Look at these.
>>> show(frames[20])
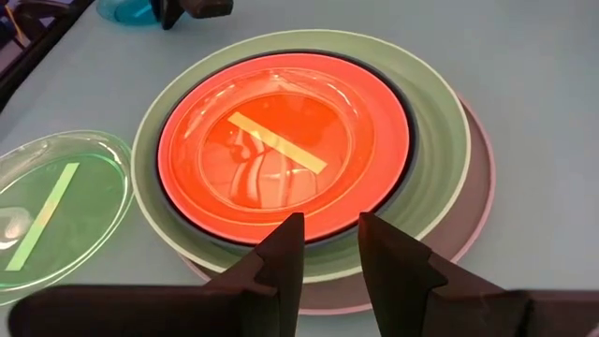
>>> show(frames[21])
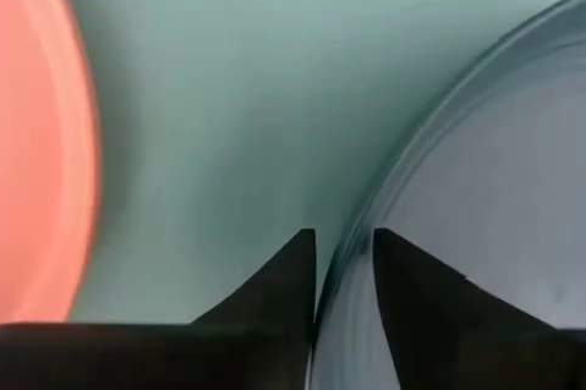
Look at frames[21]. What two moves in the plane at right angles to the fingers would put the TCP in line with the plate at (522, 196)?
Right by 6.0 cm, up by 0.6 cm

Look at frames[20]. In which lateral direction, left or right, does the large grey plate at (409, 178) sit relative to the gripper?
Right

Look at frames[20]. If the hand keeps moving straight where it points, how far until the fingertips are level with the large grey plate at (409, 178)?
8.8 cm

